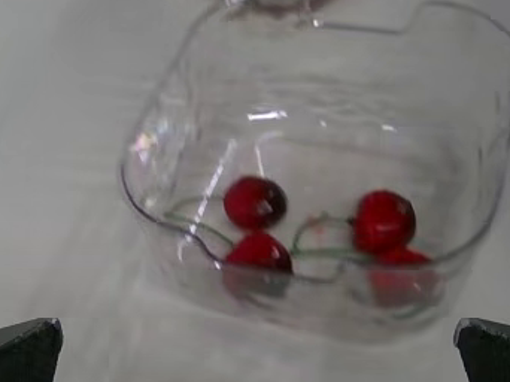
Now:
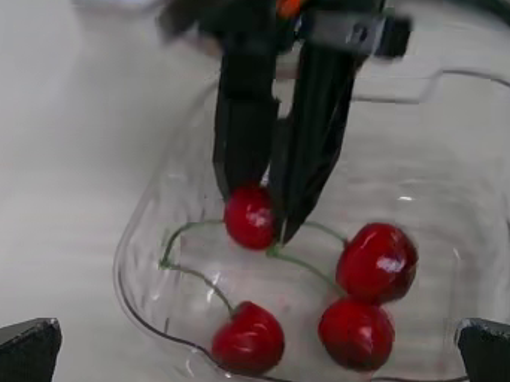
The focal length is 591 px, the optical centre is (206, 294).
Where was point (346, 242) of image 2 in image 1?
moved
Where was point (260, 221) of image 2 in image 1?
moved
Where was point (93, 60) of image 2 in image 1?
out of view
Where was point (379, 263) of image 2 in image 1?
moved
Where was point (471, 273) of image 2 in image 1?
[443, 196]
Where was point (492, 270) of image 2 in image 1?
[462, 194]
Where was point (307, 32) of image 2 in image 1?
moved
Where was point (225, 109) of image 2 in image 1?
moved
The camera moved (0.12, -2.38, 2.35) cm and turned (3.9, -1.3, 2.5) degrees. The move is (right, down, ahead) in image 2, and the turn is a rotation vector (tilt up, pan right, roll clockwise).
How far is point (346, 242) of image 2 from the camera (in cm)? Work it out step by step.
In image 1: it moved, so can't triangulate
Depth by eye ≈ 28.0 cm
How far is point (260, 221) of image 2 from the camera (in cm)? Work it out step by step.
In image 1: it moved, so can't triangulate
Depth by eye ≈ 26.7 cm
